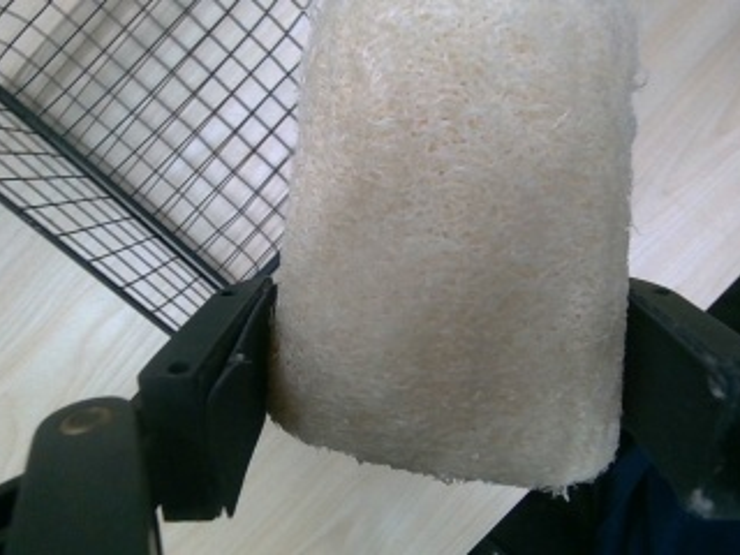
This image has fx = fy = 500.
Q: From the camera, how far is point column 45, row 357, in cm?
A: Depth: 25.5 cm.
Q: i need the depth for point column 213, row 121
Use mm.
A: I'd say 240 mm.
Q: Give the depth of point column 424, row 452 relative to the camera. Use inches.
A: It's about 2.9 in away.
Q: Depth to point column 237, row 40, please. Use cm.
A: It's about 23.6 cm away.
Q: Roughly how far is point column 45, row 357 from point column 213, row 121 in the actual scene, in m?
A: My estimate is 0.144 m.
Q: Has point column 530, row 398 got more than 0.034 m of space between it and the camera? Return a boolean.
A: True
